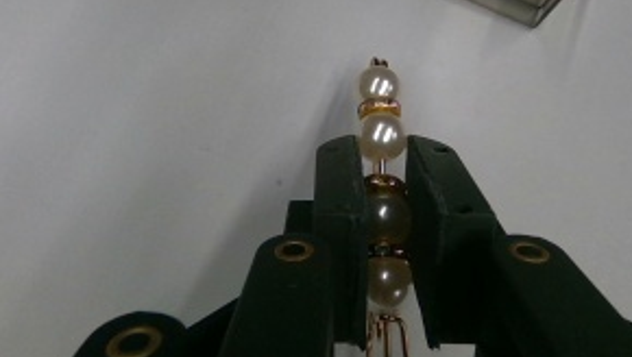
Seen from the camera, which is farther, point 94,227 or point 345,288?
point 94,227

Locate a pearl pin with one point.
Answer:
(380, 140)

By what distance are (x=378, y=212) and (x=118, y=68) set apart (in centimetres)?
9.2

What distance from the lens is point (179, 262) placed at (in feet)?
0.412

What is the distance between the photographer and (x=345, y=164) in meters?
0.091

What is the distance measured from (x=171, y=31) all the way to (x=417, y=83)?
0.075 metres

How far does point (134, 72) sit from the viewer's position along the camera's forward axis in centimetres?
13.8

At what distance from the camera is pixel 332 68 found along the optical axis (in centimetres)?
13.8

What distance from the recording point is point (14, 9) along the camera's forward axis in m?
0.143

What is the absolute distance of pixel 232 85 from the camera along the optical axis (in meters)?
0.137

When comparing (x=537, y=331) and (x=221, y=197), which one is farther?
(x=221, y=197)

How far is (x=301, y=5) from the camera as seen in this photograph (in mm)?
143

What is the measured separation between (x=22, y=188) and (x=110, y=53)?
0.145 ft

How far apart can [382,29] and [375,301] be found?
86 mm

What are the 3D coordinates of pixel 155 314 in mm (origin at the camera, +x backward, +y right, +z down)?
(-63, -20, 17)

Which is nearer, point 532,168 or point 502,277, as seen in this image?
point 502,277

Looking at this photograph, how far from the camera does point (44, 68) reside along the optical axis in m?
0.138

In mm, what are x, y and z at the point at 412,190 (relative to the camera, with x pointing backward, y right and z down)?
(-91, 19, 2)
